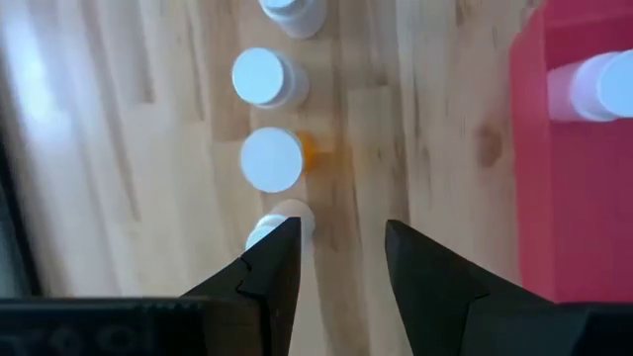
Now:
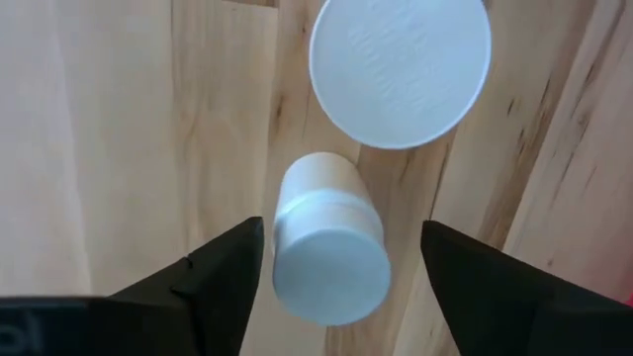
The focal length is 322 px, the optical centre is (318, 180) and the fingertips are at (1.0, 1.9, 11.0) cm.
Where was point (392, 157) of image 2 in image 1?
[324, 193]
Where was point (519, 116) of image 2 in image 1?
[386, 158]
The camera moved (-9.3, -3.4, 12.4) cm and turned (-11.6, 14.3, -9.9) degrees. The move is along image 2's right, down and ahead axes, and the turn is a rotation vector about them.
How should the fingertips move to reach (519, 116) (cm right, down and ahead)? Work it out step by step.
Match in image 1: (386, 158)
Lens distortion: small
Without the rotation = (386, 158) rotated by (11.6, -14.3, 9.9) degrees = (314, 97)
Parallax in x = 314 − 519 = -205 px
Pixels from centre = 314 − 318 = -4 px
Depth = (focal length × move right − pixels from centre × move ahead) ÷ parallax = (322 × (-9.3) − (-4) × 12.4) ÷ (-205) = (-2994.6 − (-49.6)) ÷ (-205) = -2945 ÷ (-205) = 14.4 cm
Right of the camera = (x − centre x) × depth ÷ focal length = (519 − 318) × 14.4 ÷ 322 = 9.0 cm
Down from the camera = (y − centre y) × depth ÷ focal length = (116 − 180) × 14.4 ÷ 322 = -2.9 cm
From the fingertips = (right, down, depth) − fingertips = (9.0, -2.9, 14.4) − (1.0, 1.9, 11.0) = (8.0, -4.8, 3.4) cm
Between the fingers? no
